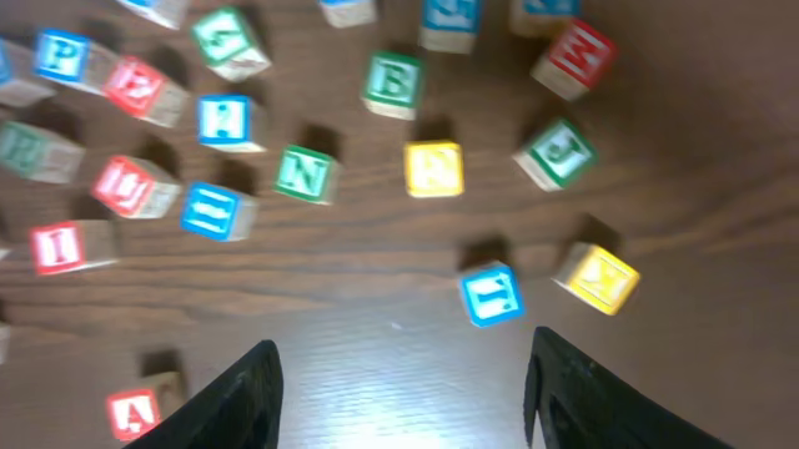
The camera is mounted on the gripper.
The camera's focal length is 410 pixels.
If the robot turns its camera a little to the right, does the block at (x=576, y=61) move toward the middle of the view?
Yes.
If the gripper is at the image centre, which way, left or right, must it move in the image to reach the block at (x=576, y=61)?
Right.
Sweeping left in the camera image, does the gripper travel toward or away from the blue-faced cube at (x=490, y=287)?
Away from.
